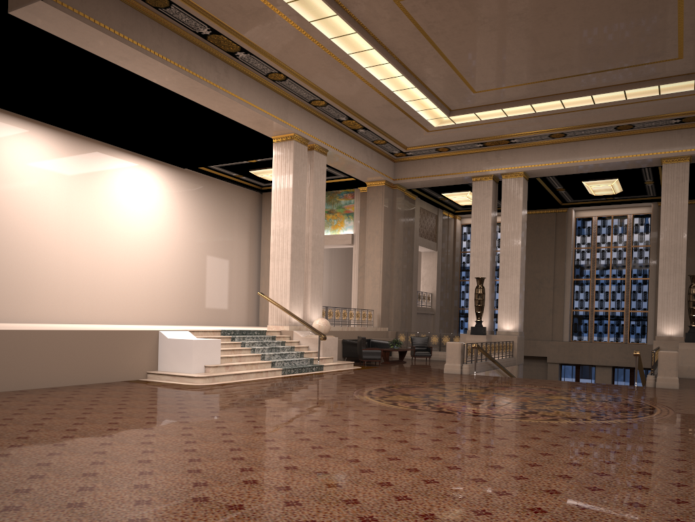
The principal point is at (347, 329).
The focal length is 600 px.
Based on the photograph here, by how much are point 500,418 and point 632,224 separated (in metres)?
20.1

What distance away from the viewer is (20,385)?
9.60 meters

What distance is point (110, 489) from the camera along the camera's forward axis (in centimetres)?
425

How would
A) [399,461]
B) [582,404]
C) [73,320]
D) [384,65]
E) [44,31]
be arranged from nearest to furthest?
[399,461]
[582,404]
[44,31]
[384,65]
[73,320]

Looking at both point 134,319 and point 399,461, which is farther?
point 134,319

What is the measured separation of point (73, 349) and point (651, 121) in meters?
16.3

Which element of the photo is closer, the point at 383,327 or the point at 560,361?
the point at 383,327

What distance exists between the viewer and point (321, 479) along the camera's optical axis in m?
4.67

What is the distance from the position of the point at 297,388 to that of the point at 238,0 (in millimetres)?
7457

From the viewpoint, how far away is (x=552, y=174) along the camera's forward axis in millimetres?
19892

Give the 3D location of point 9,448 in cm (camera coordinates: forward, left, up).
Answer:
(545, 308, -108)

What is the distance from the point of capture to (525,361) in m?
26.5

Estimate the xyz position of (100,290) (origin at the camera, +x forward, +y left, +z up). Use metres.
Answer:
(17.73, 7.33, 1.16)

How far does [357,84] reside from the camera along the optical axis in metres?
15.3

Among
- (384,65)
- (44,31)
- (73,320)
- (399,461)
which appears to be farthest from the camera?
(73,320)

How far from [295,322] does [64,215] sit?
23.2ft

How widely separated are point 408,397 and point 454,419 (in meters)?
2.37

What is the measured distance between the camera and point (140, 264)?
19.0 meters

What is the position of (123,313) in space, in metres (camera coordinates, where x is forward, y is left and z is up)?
(18.49, 6.93, 0.50)

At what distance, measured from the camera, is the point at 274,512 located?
3.84m

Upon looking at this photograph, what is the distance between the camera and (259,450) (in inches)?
223

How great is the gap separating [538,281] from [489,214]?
273 inches

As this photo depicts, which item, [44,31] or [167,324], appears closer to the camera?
[44,31]
